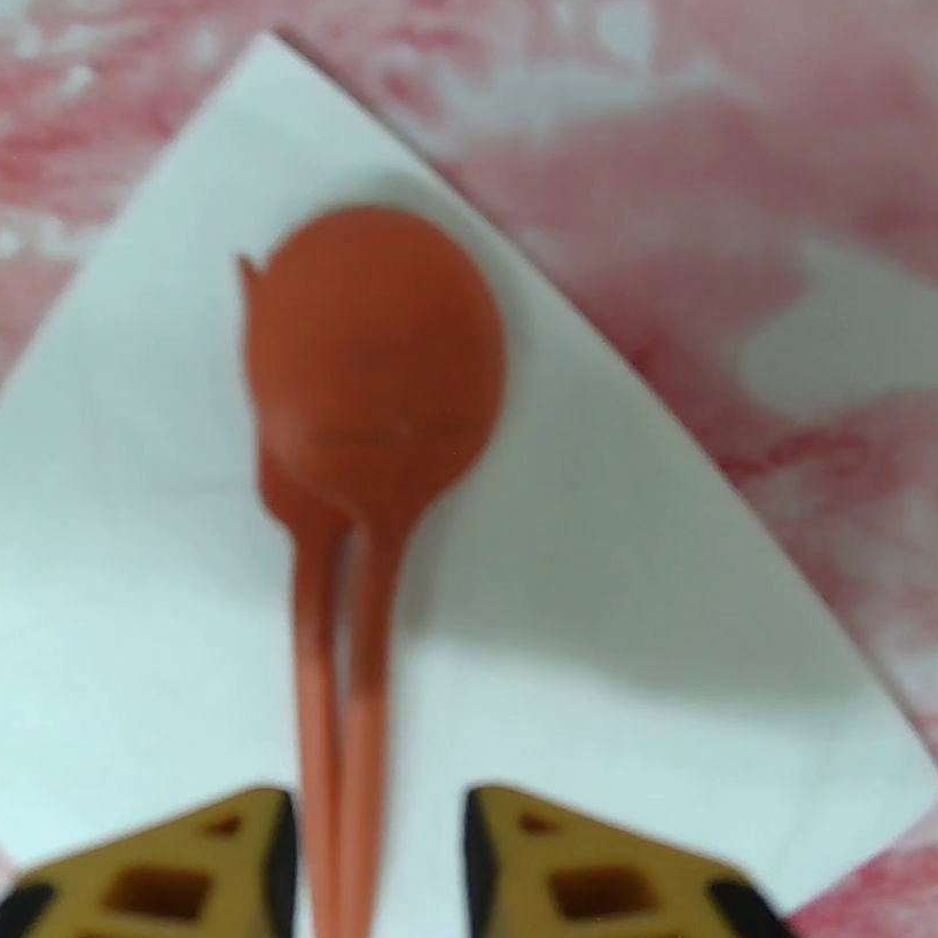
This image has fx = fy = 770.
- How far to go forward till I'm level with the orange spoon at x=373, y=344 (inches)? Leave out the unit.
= 1.6
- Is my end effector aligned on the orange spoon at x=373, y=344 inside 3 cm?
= no
